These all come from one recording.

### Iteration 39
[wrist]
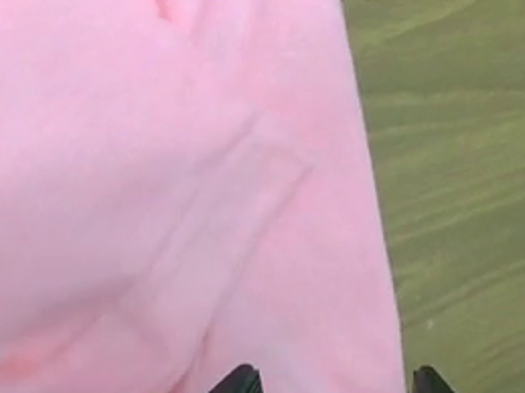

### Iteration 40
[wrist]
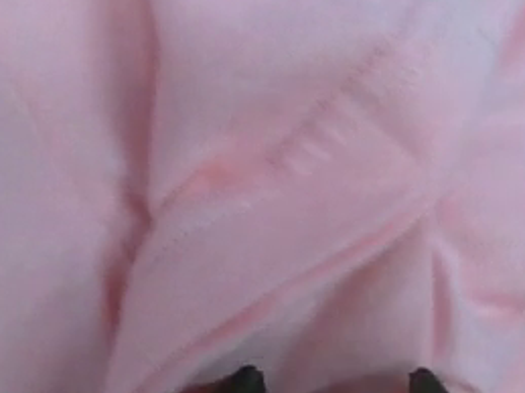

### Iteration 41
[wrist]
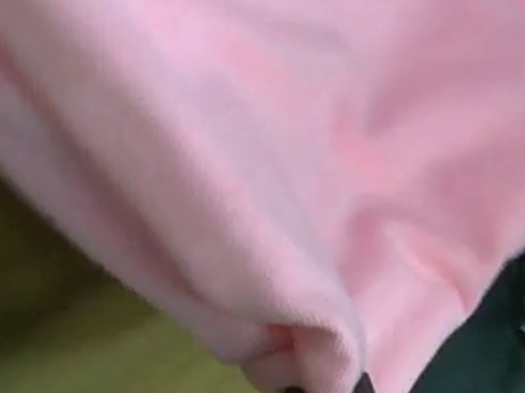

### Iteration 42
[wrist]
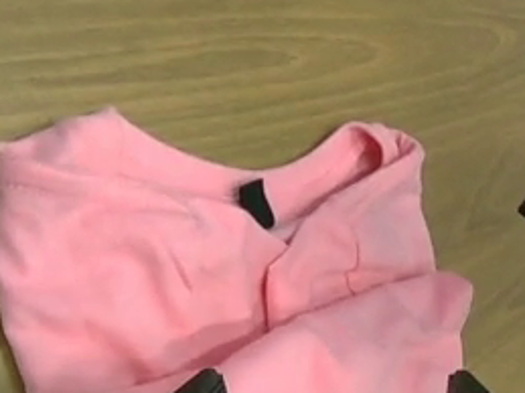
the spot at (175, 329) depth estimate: 28 cm
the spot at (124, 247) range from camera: 27 cm
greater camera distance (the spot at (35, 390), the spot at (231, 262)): the spot at (231, 262)
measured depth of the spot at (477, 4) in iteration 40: 16 cm
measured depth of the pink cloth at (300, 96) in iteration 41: 21 cm
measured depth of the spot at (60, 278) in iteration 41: 18 cm
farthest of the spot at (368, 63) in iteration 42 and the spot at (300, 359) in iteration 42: the spot at (368, 63) in iteration 42
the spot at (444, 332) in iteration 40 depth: 16 cm
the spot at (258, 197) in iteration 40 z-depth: 14 cm
